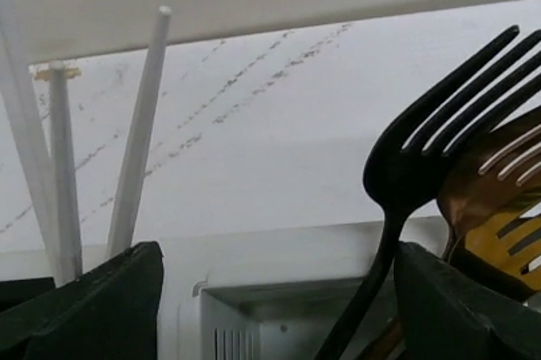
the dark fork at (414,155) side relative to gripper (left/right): Right.
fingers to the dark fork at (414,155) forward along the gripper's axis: 0.3 inches.
